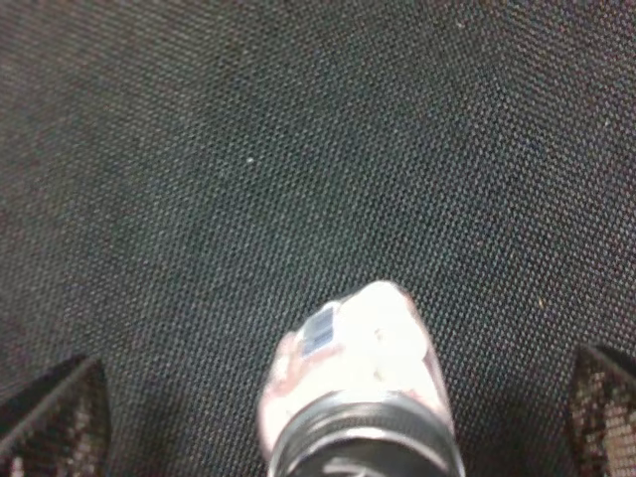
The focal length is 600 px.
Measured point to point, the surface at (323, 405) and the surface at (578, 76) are 5 in apart.
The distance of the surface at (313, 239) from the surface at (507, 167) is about 2 in.
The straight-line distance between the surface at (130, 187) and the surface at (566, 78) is 5 in.
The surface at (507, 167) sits 7 in from the camera.
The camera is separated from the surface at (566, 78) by 7 in.
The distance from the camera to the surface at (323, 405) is 4 in.
